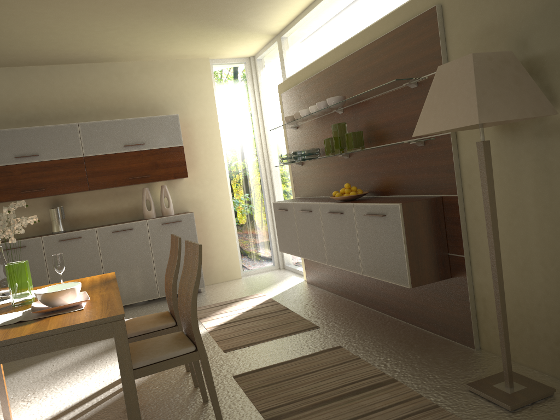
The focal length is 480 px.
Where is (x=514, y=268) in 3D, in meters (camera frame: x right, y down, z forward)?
(1.38, 0.35, 2.85)

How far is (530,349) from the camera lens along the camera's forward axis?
2.84m

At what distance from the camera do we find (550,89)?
2.46 meters

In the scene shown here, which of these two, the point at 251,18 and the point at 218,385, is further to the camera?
the point at 251,18

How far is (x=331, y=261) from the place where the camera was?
4.28 meters

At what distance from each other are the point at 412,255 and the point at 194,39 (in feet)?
12.3

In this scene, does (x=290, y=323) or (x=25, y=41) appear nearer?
(x=290, y=323)

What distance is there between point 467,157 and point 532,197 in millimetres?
524

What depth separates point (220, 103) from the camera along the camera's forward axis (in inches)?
260

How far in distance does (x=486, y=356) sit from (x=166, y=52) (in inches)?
191

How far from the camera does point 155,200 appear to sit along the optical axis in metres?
6.22

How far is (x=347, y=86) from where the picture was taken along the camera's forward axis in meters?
4.22

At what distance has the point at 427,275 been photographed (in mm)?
3266

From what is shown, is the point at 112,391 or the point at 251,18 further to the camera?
the point at 251,18

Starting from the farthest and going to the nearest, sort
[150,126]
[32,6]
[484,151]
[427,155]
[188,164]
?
[188,164] > [150,126] > [32,6] > [427,155] > [484,151]

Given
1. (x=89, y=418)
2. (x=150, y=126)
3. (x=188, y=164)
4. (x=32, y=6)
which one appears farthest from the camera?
(x=188, y=164)

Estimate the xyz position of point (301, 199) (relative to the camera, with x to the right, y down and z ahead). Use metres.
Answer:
(0.23, -0.12, 5.25)

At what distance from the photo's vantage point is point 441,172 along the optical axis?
327cm

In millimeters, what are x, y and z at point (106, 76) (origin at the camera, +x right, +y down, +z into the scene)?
(-2135, -1643, 5983)

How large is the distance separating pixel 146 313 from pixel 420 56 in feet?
13.0

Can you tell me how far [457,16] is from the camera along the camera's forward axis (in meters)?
2.96

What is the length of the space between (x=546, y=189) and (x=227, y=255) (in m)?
4.58

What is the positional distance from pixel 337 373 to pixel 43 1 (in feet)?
12.1
